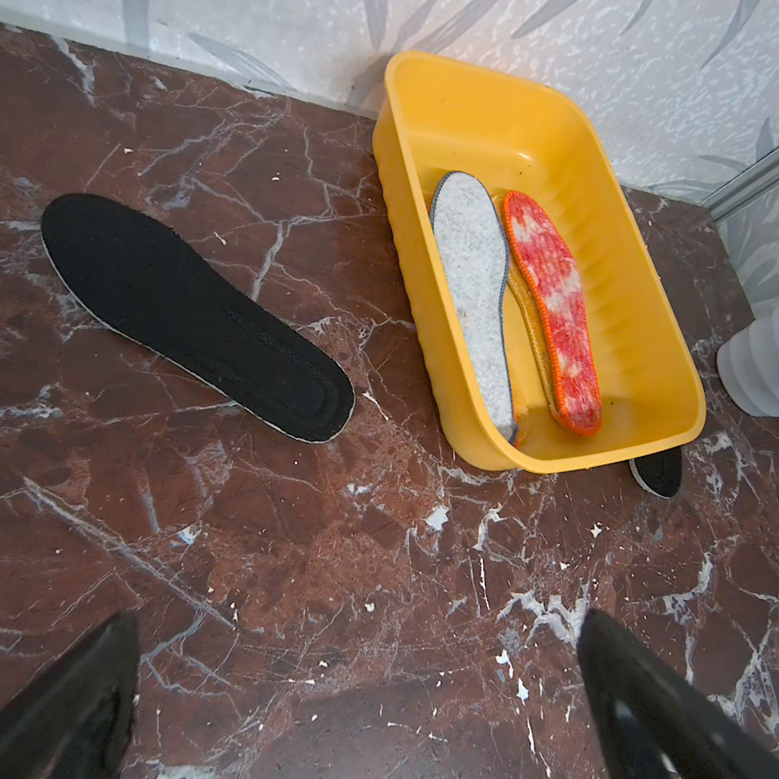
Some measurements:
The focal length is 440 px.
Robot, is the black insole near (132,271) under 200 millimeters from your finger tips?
No.
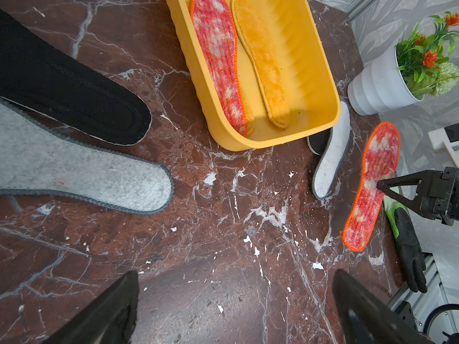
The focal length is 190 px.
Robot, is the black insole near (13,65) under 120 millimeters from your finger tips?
No.
